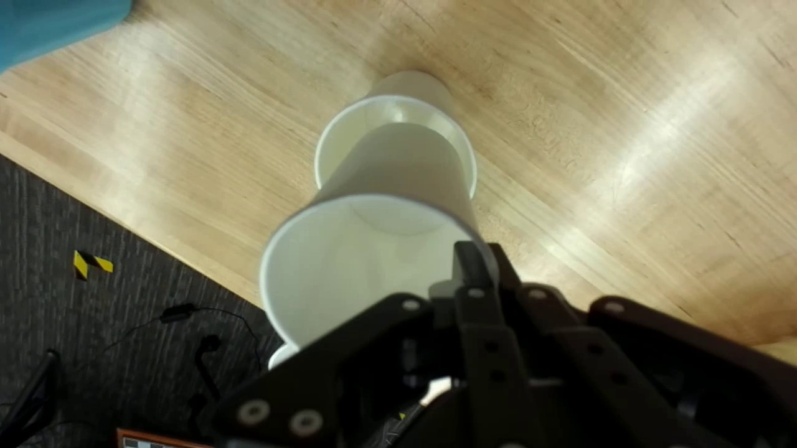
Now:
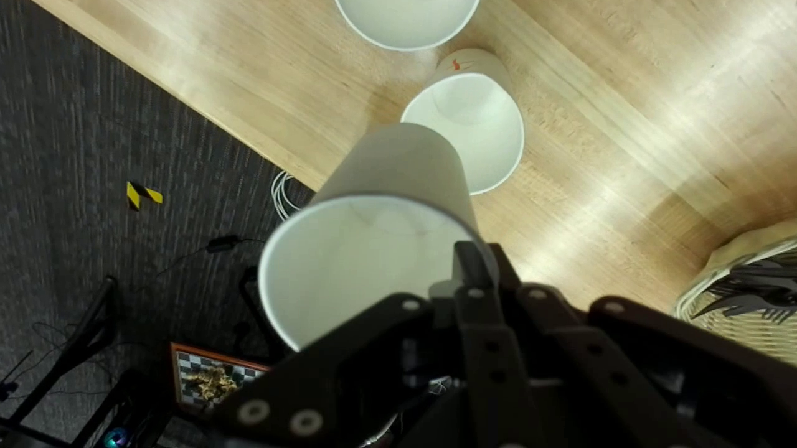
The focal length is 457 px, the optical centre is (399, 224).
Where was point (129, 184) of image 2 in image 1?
[77, 253]
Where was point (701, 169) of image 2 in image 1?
[665, 299]
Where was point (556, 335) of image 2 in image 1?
on the gripper
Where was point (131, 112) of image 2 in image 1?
hidden
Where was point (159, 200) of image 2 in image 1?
[109, 269]
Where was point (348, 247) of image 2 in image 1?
moved
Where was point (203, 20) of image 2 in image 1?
[151, 155]
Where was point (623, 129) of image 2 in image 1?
[587, 263]
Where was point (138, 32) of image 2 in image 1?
[79, 163]
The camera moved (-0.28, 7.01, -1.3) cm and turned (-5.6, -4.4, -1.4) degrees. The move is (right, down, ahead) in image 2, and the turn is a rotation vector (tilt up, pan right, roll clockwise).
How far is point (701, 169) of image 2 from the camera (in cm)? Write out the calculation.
Same point in image 1: (665, 299)
Lens distortion: small
With the camera's turn undone = (665, 299) rotated by (5.6, 4.4, 1.4) degrees = (709, 263)
Parallax in y = 263 - 169 = 94 px
Pixels from centre = 263 - 224 = 39 px
Depth = (focal length × move down - pixels from centre × move ahead) / parallax = (457 × 7.01 - 39 × (-1.3)) / 94 = (3203.57 - (-50.7)) / 94 = 3254.27 / 94 = 34.6 cm
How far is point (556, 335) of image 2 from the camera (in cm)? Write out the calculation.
Same point in image 1: it moves with the camera, so can't triangulate
Depth by eye ≈ 10.1 cm
